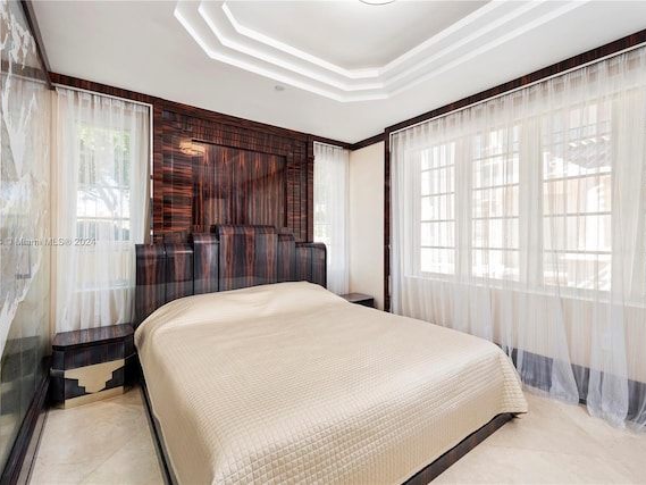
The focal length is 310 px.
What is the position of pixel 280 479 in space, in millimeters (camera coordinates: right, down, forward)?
(-139, 775, 1005)

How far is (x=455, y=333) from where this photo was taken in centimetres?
205

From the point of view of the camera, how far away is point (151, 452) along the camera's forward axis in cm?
169

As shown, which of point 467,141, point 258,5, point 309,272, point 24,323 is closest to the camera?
point 24,323

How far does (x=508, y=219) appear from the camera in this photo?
8.47 feet

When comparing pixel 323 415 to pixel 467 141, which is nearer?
pixel 323 415

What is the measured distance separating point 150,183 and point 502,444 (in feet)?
10.3

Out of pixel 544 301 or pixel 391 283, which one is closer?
pixel 544 301

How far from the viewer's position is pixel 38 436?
5.51 feet

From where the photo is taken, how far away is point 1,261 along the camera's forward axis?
3.97ft

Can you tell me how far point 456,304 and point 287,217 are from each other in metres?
1.95

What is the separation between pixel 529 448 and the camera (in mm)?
1759

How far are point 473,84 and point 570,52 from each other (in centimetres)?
61

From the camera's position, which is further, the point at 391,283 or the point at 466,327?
the point at 391,283

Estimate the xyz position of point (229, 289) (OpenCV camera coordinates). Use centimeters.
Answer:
(-89, 44, 291)

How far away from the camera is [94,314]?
2.43 meters

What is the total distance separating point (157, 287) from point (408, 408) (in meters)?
2.15

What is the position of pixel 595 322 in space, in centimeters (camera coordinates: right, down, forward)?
(184, 54, 215)

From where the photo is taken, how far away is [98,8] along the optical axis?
5.39 ft

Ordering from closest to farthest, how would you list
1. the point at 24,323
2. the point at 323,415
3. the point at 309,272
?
the point at 323,415, the point at 24,323, the point at 309,272

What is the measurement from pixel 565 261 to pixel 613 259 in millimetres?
259

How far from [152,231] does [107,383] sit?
121 cm

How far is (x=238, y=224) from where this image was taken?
3.14 metres
